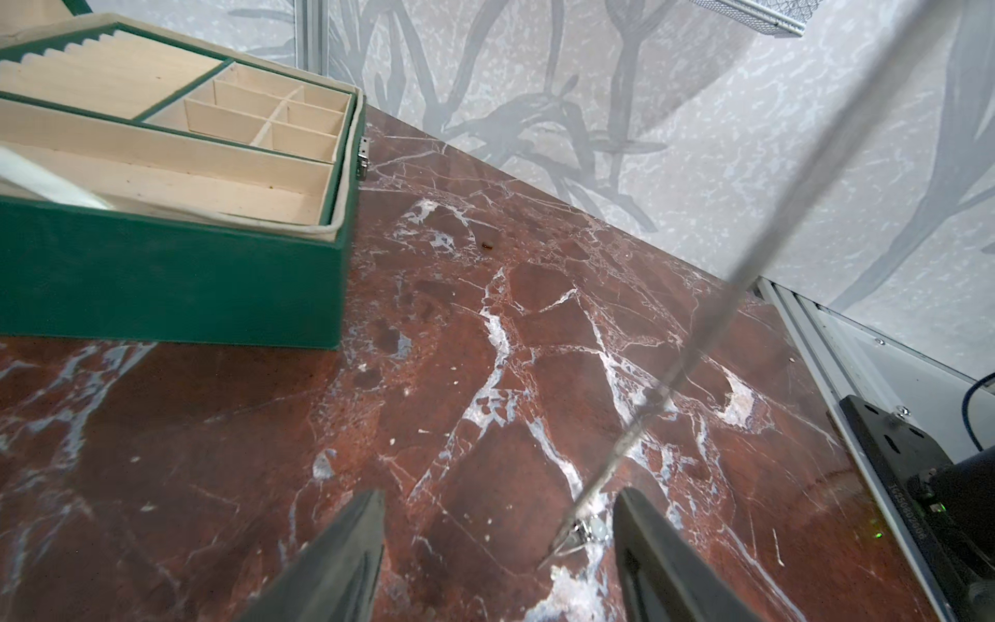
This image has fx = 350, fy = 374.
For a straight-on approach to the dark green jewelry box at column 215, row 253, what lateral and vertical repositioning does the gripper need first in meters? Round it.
Left by 0.11m, up by 0.05m
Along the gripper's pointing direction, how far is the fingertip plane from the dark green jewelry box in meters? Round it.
Approximately 0.07m
